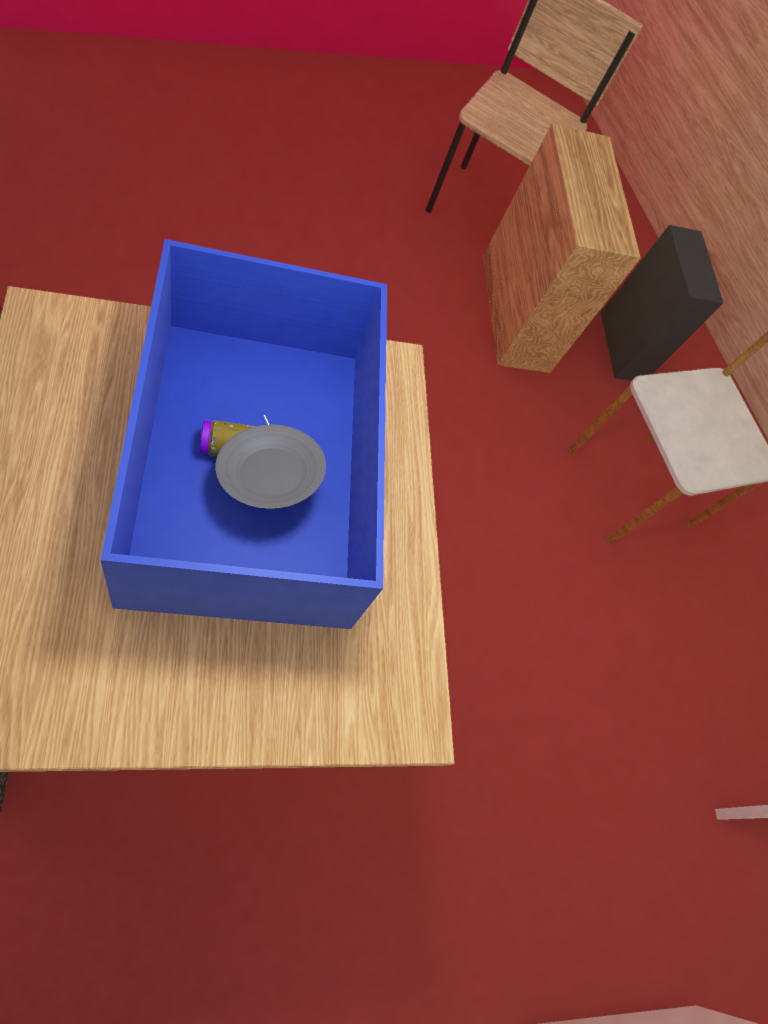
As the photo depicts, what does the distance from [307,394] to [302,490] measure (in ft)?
0.957

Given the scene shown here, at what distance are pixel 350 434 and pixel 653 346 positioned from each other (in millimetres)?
1831

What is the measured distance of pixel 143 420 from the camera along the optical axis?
115.9 centimetres

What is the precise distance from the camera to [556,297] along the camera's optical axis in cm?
247.7

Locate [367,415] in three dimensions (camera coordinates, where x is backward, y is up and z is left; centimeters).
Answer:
(-128.8, 17.6, 3.0)

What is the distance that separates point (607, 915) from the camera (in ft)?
6.693

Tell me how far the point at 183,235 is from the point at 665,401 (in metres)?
1.857

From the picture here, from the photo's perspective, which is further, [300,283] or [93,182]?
[93,182]

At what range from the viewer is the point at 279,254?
2771mm

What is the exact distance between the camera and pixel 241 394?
139.1 cm

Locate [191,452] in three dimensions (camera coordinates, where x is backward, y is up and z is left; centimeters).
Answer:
(-131.1, 11.0, 35.7)

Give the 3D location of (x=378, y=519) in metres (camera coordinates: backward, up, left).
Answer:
(-1.106, -0.012, 0.009)

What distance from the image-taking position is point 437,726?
1217 millimetres

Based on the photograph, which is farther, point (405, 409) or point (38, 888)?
point (38, 888)

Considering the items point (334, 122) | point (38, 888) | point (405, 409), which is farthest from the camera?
point (334, 122)

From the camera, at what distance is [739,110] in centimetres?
294.0

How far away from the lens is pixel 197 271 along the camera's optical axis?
1282 mm

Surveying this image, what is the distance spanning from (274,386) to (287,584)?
52.3 cm

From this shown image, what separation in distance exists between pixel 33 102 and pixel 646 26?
274.8 cm

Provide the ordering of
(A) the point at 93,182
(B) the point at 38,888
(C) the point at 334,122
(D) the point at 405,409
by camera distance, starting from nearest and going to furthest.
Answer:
(D) the point at 405,409 → (B) the point at 38,888 → (A) the point at 93,182 → (C) the point at 334,122

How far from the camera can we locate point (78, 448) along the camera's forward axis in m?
1.260

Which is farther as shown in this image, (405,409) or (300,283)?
(405,409)

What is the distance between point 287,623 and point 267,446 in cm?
32.0
